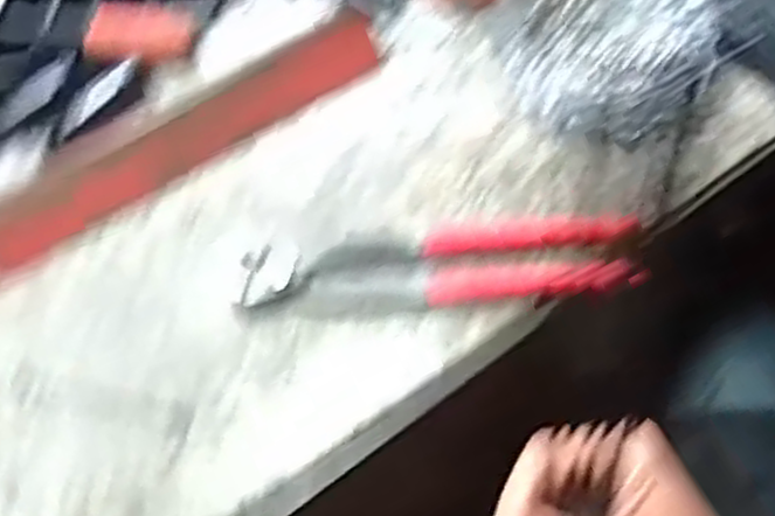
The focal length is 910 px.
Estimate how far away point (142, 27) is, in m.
0.479
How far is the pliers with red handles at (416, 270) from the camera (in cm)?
44.1
